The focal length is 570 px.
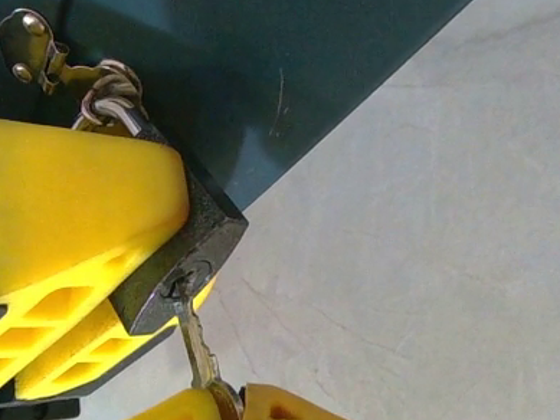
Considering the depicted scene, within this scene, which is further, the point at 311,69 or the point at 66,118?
the point at 66,118

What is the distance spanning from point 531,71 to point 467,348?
0.087m

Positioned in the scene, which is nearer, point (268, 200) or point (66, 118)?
point (66, 118)

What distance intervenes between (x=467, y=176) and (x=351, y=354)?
73 millimetres

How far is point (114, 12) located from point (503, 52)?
0.132 m

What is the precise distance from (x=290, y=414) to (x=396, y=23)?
0.190ft

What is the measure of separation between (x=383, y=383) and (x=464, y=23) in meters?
0.126

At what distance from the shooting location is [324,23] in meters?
0.088

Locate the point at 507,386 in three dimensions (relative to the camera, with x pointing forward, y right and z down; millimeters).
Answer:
(166, 63, 49)

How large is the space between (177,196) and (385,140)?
13.0 centimetres

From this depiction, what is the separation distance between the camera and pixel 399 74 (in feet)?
0.711

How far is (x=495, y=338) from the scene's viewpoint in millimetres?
171

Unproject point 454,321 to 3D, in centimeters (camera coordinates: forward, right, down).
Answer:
(18.0, 5.3, 3.4)

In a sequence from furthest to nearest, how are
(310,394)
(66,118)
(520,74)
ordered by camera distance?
(310,394), (520,74), (66,118)

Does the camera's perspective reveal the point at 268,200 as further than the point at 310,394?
Yes

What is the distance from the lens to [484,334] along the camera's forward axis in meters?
0.173

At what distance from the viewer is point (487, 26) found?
0.640 ft

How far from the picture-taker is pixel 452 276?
0.184 metres

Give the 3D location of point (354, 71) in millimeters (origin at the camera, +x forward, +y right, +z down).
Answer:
(91, 12, -22)

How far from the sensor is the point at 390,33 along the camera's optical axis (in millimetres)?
84

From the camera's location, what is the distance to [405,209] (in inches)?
7.95

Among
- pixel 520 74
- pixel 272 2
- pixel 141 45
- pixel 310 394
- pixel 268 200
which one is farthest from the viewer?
pixel 268 200

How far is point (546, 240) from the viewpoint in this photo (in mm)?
167
